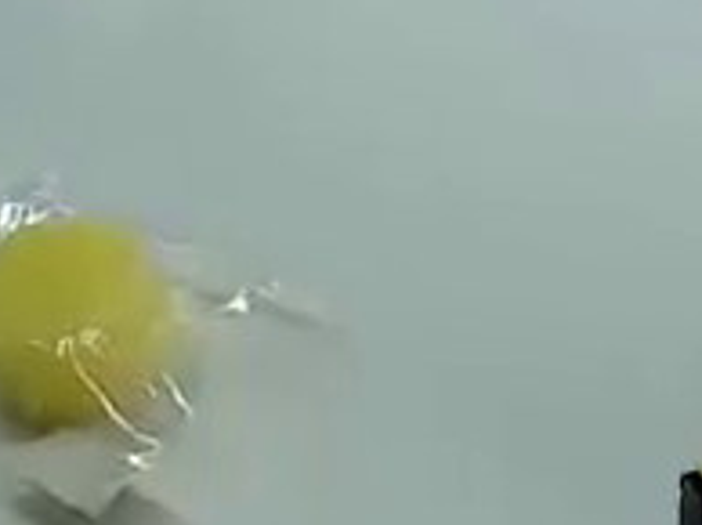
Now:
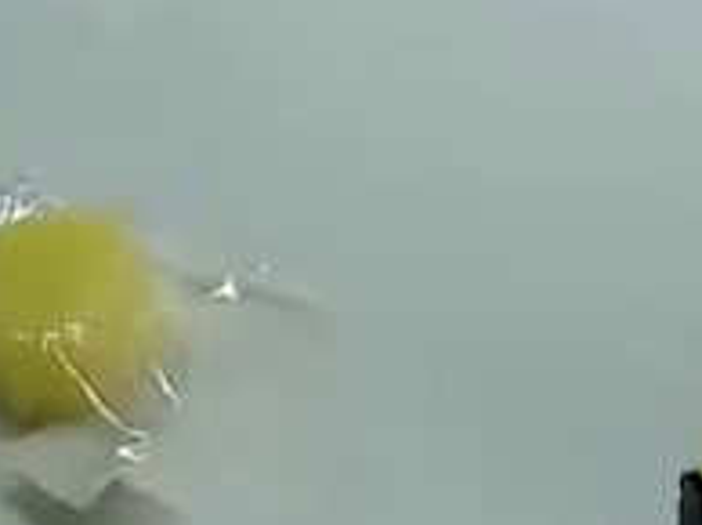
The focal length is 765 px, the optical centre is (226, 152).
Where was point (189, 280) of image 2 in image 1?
[203, 292]
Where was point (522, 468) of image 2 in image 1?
[527, 485]
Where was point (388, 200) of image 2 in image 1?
[400, 218]
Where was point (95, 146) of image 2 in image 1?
[109, 153]
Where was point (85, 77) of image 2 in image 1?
[98, 84]
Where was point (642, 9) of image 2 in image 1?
[652, 36]
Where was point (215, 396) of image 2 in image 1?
[226, 406]
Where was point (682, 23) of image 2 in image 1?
[691, 51]
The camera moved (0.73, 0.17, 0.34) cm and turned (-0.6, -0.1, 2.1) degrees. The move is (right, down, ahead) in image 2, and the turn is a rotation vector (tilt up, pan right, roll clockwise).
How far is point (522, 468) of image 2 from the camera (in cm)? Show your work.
Match in image 1: (527, 485)
Lens distortion: too large to triangulate
Depth by eye ~ 20.6 cm
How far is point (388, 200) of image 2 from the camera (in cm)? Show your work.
Match in image 1: (400, 218)
Lens distortion: small
With the camera's turn undone = (400, 218) rotated by (0.6, 0.1, -2.1) degrees = (403, 204)
Shift in x = 403 - 388 = 15 px
Pixels from centre = 403 - 226 = 177 px
Depth = (focal length * move right - pixels from centre * move ahead) / shift = (765 * 0.73 - 177 * 0.34) / 15 = (558.45 - 60.18) / 15 = 498.27 / 15 = 33.2 cm
